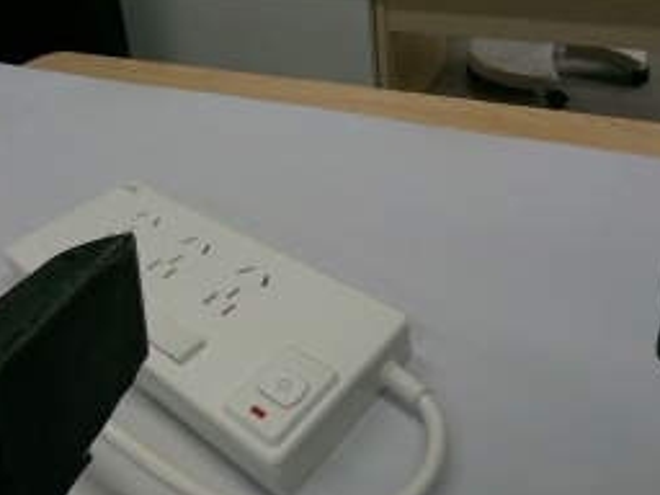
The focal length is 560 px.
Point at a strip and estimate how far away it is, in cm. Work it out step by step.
Location: (220, 320)
Edges: (140, 386), (259, 243)
Span in pixels = sqrt((259 - 140)^2 + (386 - 243)^2) = 186 px
Physical span ≈ 8.7 cm
Depth = focal length * physical span / span in pixels = 560 * 8.7 / 186 = 26.2 cm
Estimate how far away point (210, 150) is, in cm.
43.1
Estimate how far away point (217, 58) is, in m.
1.710
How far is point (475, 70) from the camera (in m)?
1.878
